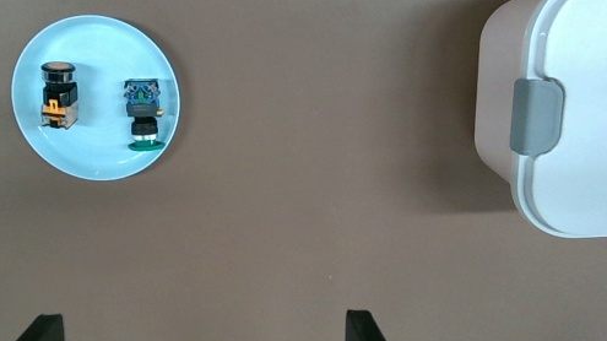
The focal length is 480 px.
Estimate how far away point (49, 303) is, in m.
0.608
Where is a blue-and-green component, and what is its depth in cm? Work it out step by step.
Location: (142, 92)
Edges: (141, 79), (147, 150)
Size in pixels = √((147 − 141)² + (150 − 79)²) = 71 px
Real size ≈ 8.0 cm
Depth = focal length × real size / size in pixels = 480 × 8.0 / 71 = 54.1 cm
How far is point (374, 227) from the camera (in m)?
0.583
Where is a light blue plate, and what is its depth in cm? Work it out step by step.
Location: (109, 53)
Edges: (34, 37), (156, 158)
Size in pixels = √((156 − 34)² + (158 − 37)²) = 172 px
Real size ≈ 18.5 cm
Depth = focal length × real size / size in pixels = 480 × 18.5 / 172 = 51.6 cm
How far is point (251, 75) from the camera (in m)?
0.534
